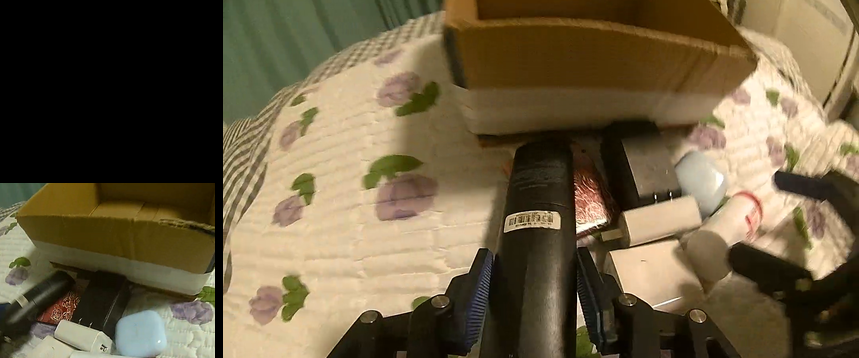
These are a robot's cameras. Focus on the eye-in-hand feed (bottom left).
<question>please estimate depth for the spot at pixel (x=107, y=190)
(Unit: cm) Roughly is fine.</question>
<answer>Roughly 31 cm.</answer>
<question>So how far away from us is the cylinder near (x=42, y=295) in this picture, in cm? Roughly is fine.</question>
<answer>Roughly 19 cm.</answer>
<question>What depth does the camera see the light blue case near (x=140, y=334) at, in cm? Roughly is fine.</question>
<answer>Roughly 15 cm.</answer>
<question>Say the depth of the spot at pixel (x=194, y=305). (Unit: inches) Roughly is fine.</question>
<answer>Roughly 7 in.</answer>
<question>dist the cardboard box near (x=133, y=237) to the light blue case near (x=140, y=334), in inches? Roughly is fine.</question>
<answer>Roughly 3 in.</answer>
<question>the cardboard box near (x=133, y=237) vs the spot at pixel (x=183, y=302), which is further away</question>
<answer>The spot at pixel (x=183, y=302).</answer>
